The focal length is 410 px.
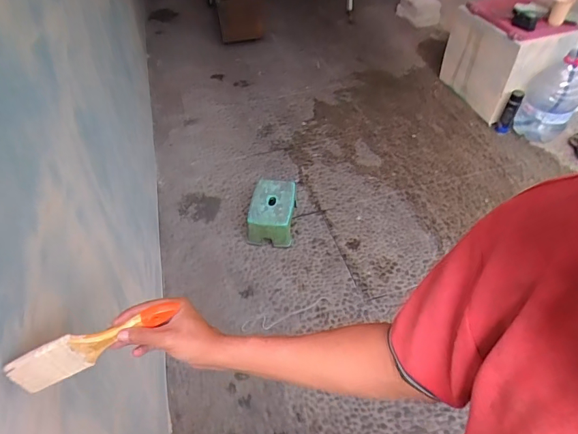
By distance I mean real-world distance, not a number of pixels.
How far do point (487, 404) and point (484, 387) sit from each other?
0.011 meters

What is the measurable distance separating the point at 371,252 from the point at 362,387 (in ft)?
4.392

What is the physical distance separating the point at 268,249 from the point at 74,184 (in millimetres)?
997

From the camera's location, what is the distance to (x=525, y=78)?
2.066 m

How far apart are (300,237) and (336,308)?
369mm

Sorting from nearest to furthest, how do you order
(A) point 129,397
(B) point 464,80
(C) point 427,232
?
1. (A) point 129,397
2. (C) point 427,232
3. (B) point 464,80

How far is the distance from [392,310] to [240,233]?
74.6 cm

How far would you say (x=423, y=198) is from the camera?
1.964 metres

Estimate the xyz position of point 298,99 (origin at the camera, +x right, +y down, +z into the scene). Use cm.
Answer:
(5.9, -72.4, 255.8)

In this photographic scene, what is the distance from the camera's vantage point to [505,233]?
0.270m

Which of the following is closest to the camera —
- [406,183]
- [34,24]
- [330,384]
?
[330,384]

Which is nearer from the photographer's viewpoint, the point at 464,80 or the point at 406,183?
the point at 406,183

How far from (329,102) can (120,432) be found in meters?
2.075

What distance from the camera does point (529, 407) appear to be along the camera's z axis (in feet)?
0.814

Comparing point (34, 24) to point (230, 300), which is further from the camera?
point (230, 300)

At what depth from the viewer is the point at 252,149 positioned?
7.467ft

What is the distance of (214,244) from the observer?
1842mm

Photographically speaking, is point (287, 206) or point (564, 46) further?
point (564, 46)

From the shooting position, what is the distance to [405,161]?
2.129 metres

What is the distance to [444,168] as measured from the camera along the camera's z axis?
2.092m

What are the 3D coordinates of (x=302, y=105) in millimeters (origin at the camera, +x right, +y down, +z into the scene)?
(79, -677, 2524)

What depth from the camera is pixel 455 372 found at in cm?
34.5

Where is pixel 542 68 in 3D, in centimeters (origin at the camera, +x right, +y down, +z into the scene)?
(122.3, -71.5, 204.8)
